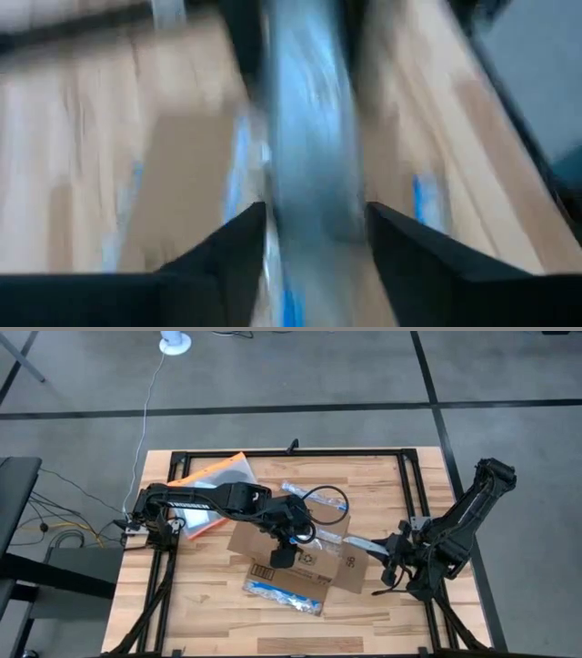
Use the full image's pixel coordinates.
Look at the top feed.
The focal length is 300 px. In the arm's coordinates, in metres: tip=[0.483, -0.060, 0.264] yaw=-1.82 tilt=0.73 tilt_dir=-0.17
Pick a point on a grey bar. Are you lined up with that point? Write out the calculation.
Grey bar: at (309, 173)
Spot straight below the gripper: (320, 220)
Offset right in the image ≈ -0.004 m
Offset up in the image ≈ 0.019 m
Image right, in the arm's axes = (cos(yaw), sin(yaw)) = (cos(-1.82), sin(-1.82)) = (-0.247, -0.969)
Image up, in the arm's axes = (-sin(yaw), cos(yaw)) = (0.969, -0.247)
Move = offset right × image right + offset up × image up = -0.004 × (-0.247, -0.969) + 0.019 × (0.969, -0.247) = (0.019, -0.001) m
New position = tip + move = (0.483, -0.060) + (0.019, -0.001) = (0.502, -0.061) m
Distance to move = √(0.019² + (-0.001)²) = 0.019 m
Lined up (within 0.02 m)? 0.019 < 0.02, so yes
